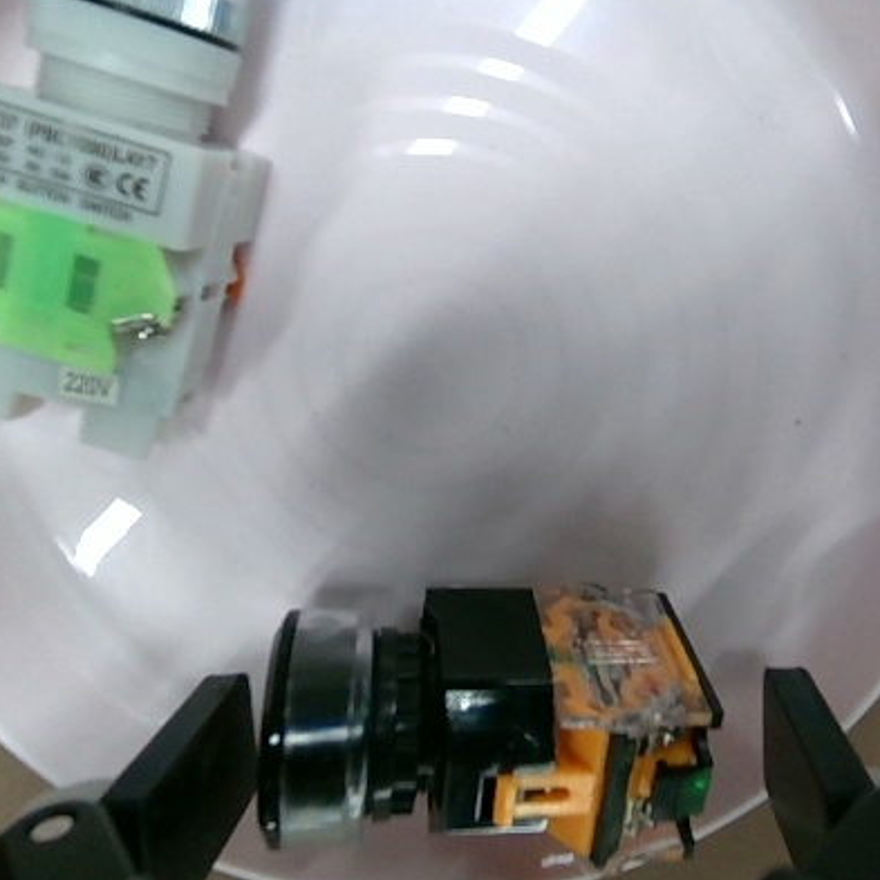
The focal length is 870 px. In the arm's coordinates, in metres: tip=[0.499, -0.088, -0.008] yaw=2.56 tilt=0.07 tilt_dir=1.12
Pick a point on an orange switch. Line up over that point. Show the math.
Orange switch: pixel (495, 737)
Going straight down, the gripper lands at: (507, 686)
Gap right in the picture ≈ 0.000 m
Gap up in the picture ≈ 0.012 m (measured parallel to the ground, though from here the point appears below the landing spot)
Picture right, in the arm's axes = (cos(yaw), sin(yaw)) = (cos(2.56), sin(2.56)) = (-0.836, 0.549)
Picture up, in the arm's axes = (-sin(yaw), cos(yaw)) = (-0.549, -0.836)
Move = gap right × picture right + gap up × picture up = 0.000 × (-0.836, 0.549) + 0.012 × (-0.549, -0.836) = (-0.007, -0.010) m
New position = tip + move = (0.499, -0.088) + (-0.007, -0.010) = (0.492, -0.098) m
Length of the move = √((-0.007)² + (-0.010)²) = 0.012 m
Lined up before the move (within 0.02 m)? 0.012 < 0.02, so yes
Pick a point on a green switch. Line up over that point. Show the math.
Green switch: pixel (92, 166)
Going straight down, the gripper lands at: (507, 686)
Gap right in the picture ≈ -0.054 m
Gap up in the picture ≈ 0.095 m
Picture right, in the arm's axes = (cos(yaw), sin(yaw)) = (cos(2.56), sin(2.56)) = (-0.836, 0.549)
Picture up, in the arm's axes = (-sin(yaw), cos(yaw)) = (-0.549, -0.836)
Move = gap right × picture right + gap up × picture up = -0.054 × (-0.836, 0.549) + 0.095 × (-0.549, -0.836) = (-0.007, -0.109) m
New position = tip + move = (0.499, -0.088) + (-0.007, -0.109) = (0.492, -0.197) m
Length of the move = √((-0.007)² + (-0.109)²) = 0.109 m
Lined up before the move (within 0.02 m)? 0.109 ≥ 0.02, so no
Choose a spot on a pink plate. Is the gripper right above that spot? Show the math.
Pink plate: pixel (583, 278)
Going straight down, the gripper lands at: (507, 686)
Gap right in the picture ≈ 0.016 m
Gap up in the picture ≈ 0.076 m
Picture right, in the arm's axes = (cos(yaw), sin(yaw)) = (cos(2.56), sin(2.56)) = (-0.836, 0.549)
Picture up, in the arm's axes = (-sin(yaw), cos(yaw)) = (-0.549, -0.836)
Move = gap right × picture right + gap up × picture up = 0.016 × (-0.836, 0.549) + 0.076 × (-0.549, -0.836) = (-0.055, -0.055) m
New position = tip + move = (0.499, -0.088) + (-0.055, -0.055) = (0.444, -0.143) m
Length of the move = √((-0.055)² + (-0.055)²) = 0.078 m
Lined up (within 0.02 m)? 0.078 ≥ 0.02, so no
